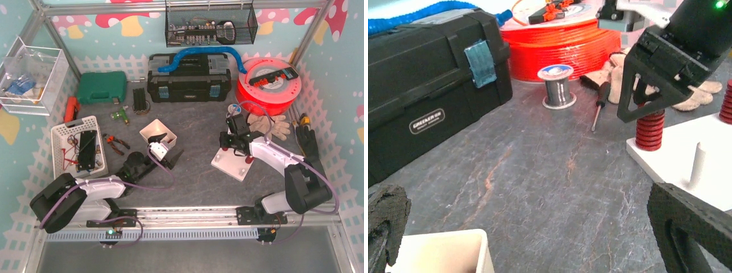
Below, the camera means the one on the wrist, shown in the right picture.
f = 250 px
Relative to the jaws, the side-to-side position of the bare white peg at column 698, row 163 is 16 cm right.
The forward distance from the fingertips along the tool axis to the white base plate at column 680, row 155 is 18 cm.
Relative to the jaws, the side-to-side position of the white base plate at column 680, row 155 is 18 cm right.
